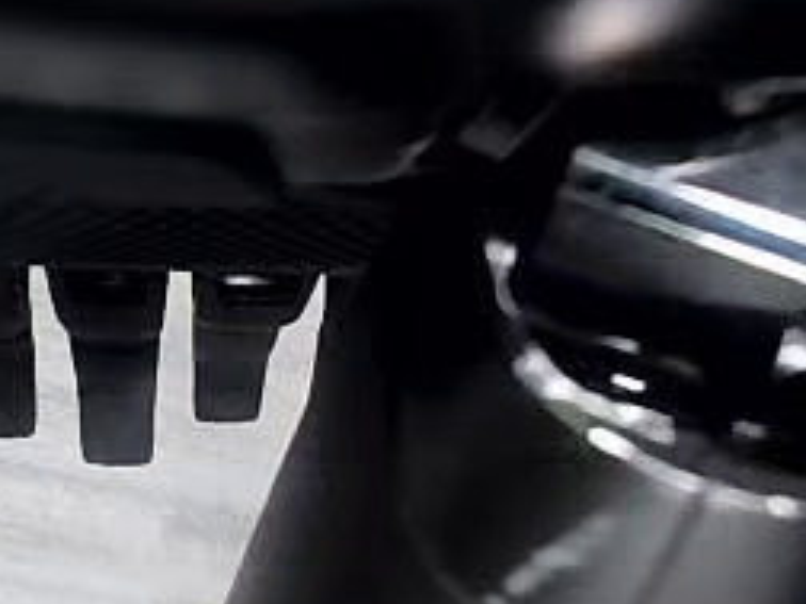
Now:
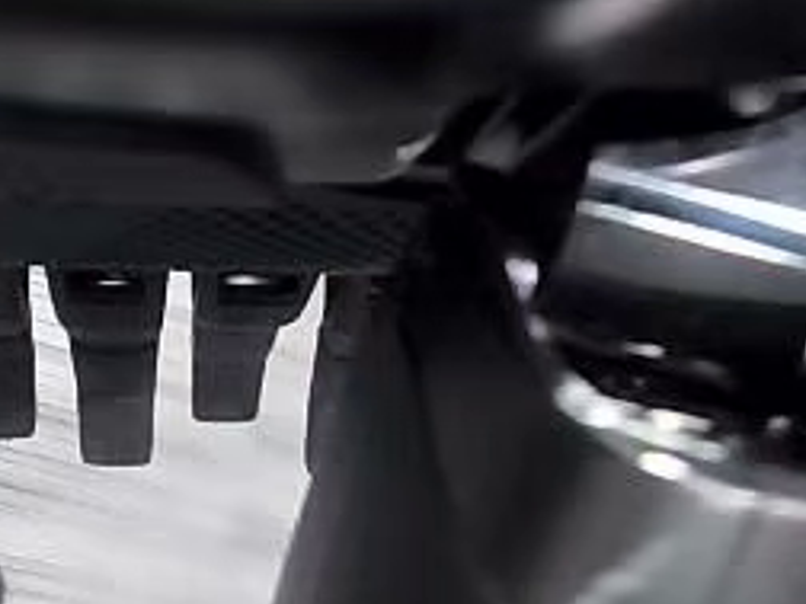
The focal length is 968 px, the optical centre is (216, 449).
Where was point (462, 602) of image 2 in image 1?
on the gripper
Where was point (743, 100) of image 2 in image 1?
on the gripper
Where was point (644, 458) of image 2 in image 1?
moved
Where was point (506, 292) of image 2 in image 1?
on the gripper
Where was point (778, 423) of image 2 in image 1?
on the gripper
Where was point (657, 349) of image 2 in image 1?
on the gripper
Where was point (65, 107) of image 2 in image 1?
on the gripper
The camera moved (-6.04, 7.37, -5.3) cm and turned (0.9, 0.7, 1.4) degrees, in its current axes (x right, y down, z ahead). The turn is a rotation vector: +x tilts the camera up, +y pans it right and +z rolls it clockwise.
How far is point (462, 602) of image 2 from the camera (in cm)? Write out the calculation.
Match in image 1: it moves with the camera, so can't triangulate
Depth: about 7.6 cm
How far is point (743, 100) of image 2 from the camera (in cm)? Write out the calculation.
Match in image 1: it moves with the camera, so can't triangulate
Depth: about 6.7 cm
